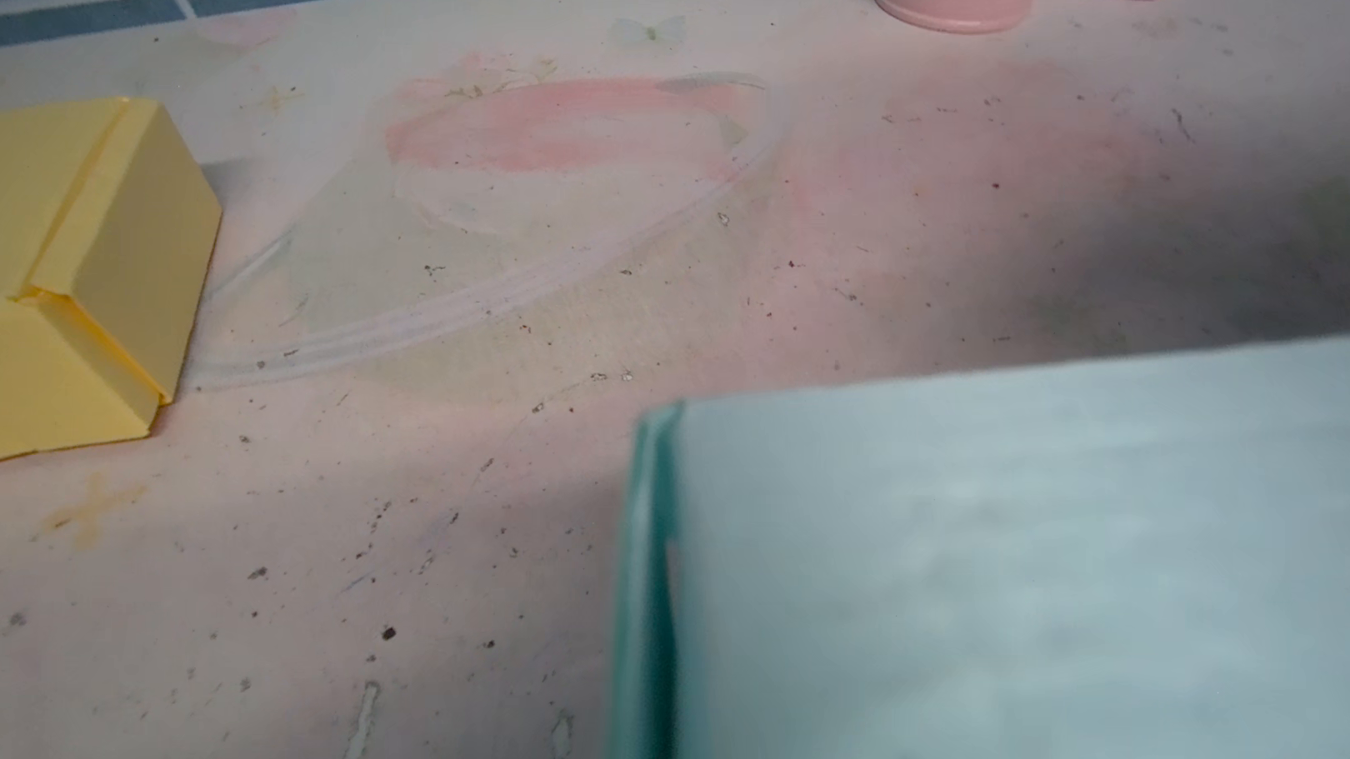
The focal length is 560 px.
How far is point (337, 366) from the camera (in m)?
0.186
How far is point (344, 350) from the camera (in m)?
0.190
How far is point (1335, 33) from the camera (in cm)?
32.0
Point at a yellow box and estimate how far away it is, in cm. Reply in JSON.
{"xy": [73, 197], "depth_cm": 16.2}
